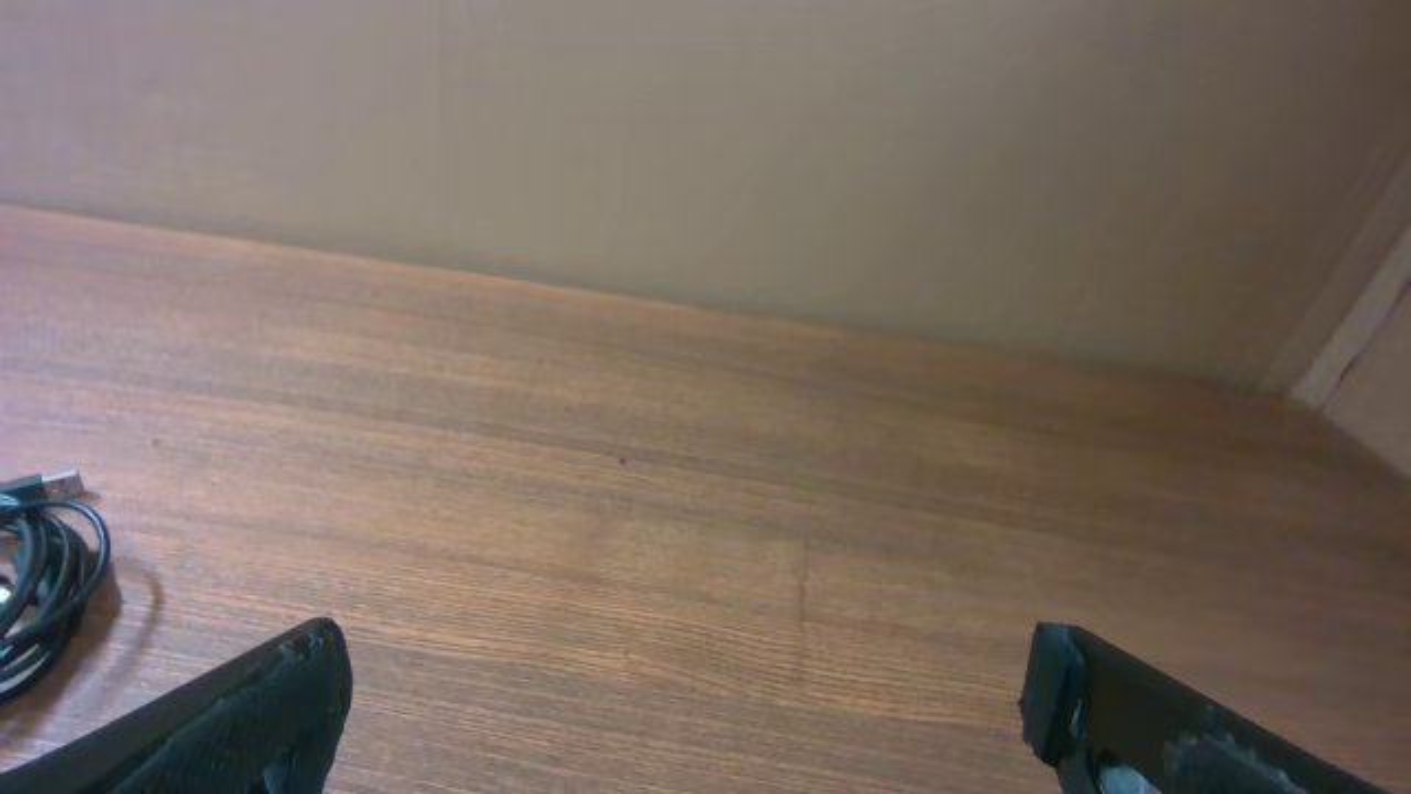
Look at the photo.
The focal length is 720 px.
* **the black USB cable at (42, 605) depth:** 26.8 cm
